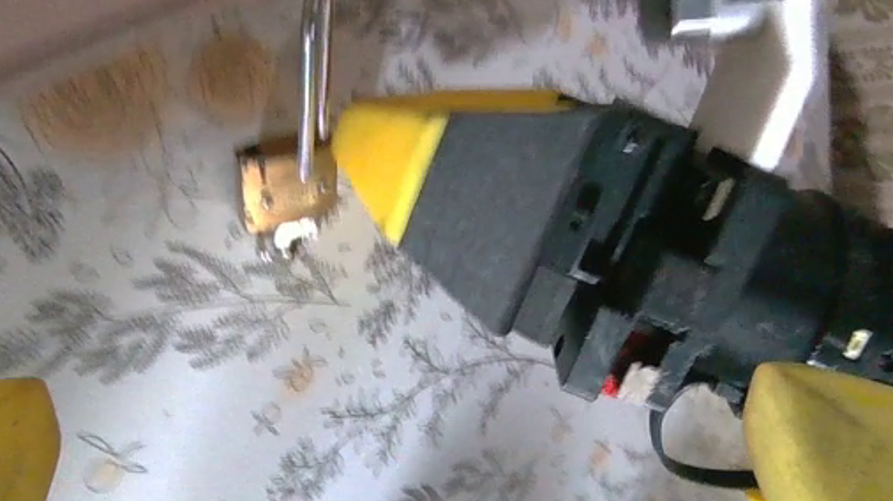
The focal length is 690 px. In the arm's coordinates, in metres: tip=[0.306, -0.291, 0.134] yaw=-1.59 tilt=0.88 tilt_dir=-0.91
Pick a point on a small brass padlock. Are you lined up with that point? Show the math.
Small brass padlock: pixel (277, 189)
Where the gripper would land if it went straight down: (90, 307)
Gap right in the image ~ 0.049 m
Gap up in the image ~ 0.031 m
Image right, in the arm's axes = (cos(yaw), sin(yaw)) = (cos(-1.59), sin(-1.59)) = (-0.019, -1.000)
Image up, in the arm's axes = (-sin(yaw), cos(yaw)) = (1.000, -0.019)
Move = gap right * image right + gap up * image up = 0.049 * (-0.019, -1.000) + 0.031 * (1.000, -0.019) = (0.030, -0.050) m
Goal = tip + move = (0.306, -0.291) + (0.030, -0.050) = (0.336, -0.341) m
Distance to move = sqrt(0.030**2 + (-0.050)**2) = 0.058 m
Lined up (within 0.02 m)? 0.058 >= 0.02, so no
